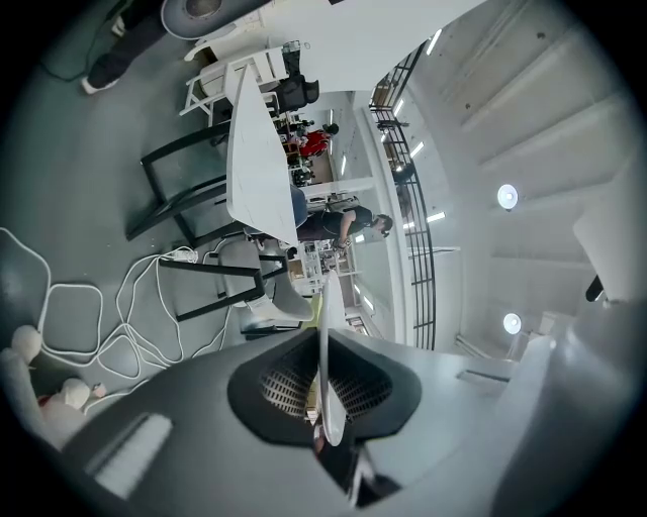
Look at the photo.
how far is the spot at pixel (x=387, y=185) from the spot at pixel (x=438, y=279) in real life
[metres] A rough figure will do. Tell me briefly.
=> Close to 3.2 m.
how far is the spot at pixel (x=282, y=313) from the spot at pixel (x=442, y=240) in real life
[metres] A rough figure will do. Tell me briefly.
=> Close to 5.9 m.
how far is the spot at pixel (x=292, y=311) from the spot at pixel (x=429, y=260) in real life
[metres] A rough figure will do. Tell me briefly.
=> Close to 4.2 m.
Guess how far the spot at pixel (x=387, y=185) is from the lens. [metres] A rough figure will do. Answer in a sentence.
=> The spot at pixel (x=387, y=185) sits about 3.3 m away.
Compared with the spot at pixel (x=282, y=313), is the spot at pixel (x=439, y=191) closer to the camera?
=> Nope.
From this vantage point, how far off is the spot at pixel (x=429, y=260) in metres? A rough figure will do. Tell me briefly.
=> About 3.7 m from the camera.
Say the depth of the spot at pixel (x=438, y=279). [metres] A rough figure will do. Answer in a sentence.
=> It's roughly 4.0 m from the lens.
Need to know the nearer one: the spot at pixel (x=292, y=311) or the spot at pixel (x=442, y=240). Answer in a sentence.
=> The spot at pixel (x=292, y=311) sits closer.
